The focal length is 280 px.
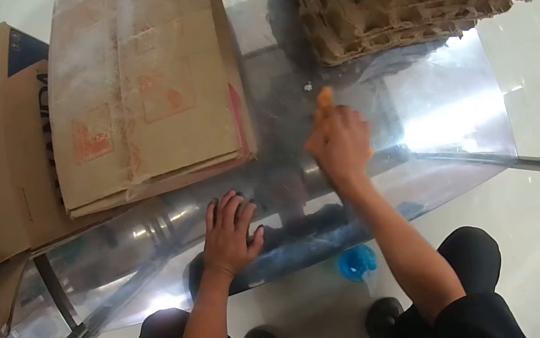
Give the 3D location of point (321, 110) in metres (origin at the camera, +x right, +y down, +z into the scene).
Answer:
(0.081, -0.095, 0.434)

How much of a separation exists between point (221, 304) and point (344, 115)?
34.1 centimetres

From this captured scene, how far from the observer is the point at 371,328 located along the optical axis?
59.7 cm

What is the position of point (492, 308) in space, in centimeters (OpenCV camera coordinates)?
(23.7, 14.7, 19.7)

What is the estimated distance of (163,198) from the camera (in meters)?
1.290

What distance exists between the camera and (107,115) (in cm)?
30.5

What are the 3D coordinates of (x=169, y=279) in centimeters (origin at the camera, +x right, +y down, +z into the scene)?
(-42.6, 44.2, 102.9)

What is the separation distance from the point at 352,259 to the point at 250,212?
0.264m

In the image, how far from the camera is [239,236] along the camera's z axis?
447 mm

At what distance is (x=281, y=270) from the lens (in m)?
0.503

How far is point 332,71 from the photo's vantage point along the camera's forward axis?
17.65 inches

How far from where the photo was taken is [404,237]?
12.78 inches

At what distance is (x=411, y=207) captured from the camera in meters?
0.463

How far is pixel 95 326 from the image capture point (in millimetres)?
507
